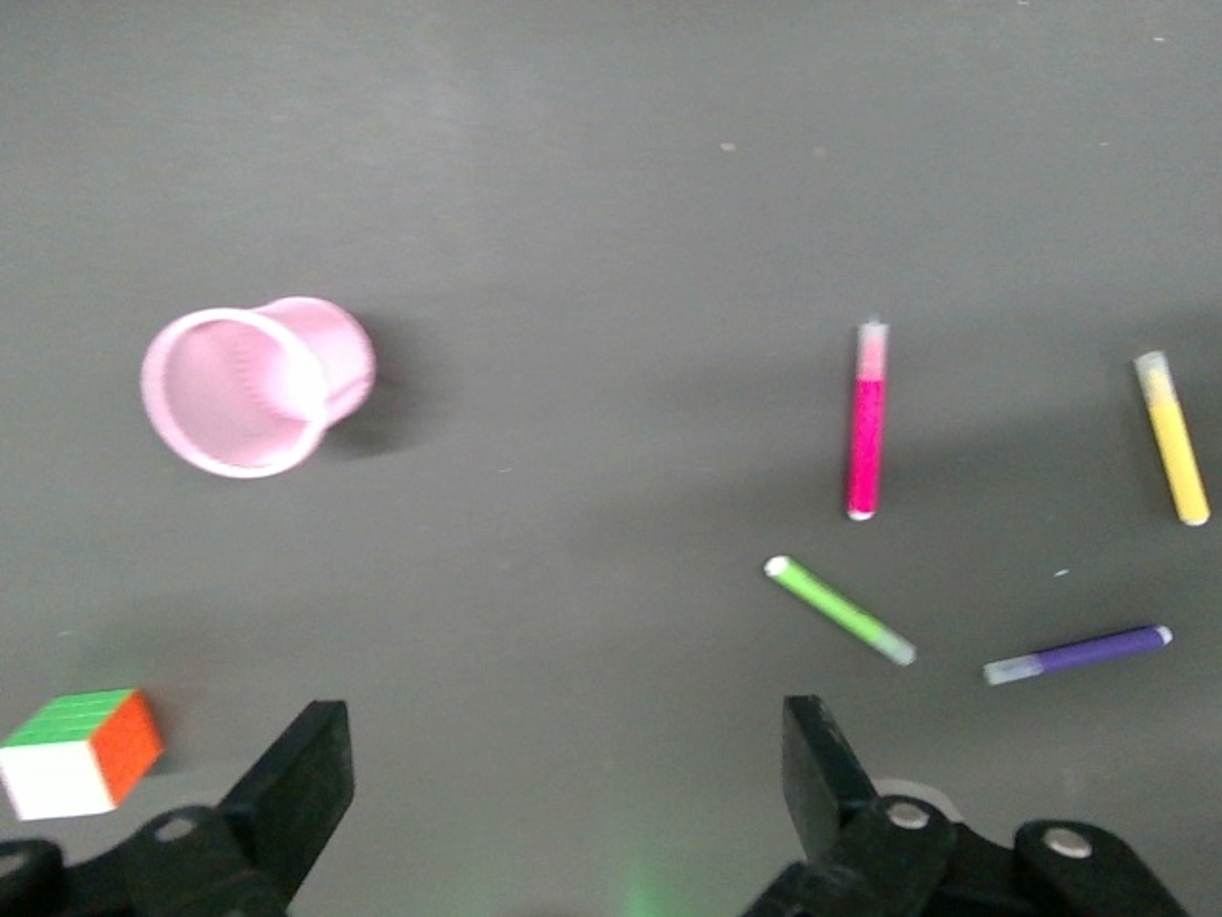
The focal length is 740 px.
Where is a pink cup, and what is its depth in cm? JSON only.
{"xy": [256, 386], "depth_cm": 47.4}
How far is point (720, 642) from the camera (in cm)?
54.6
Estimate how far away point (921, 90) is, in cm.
43.1
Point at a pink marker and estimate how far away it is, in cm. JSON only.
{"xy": [869, 425], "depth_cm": 48.6}
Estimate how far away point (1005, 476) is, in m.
0.509
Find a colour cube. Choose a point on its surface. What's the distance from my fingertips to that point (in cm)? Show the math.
Where the fingertips would meet: at (570, 746), depth ~ 16.4 cm
Colour cube: at (79, 749), depth ~ 49.7 cm
Ahead = object depth - fingertip depth = 49.7 - 16.4 = 33.3 cm
Right of the fingertips ~ -35.4 cm
Down from the fingertips ~ 13.0 cm
Straight-line distance = sqrt(ahead**2 + right**2 + down**2) = sqrt(33.3**2 + (-35.4)**2 + 13.0**2) = 50.3 cm
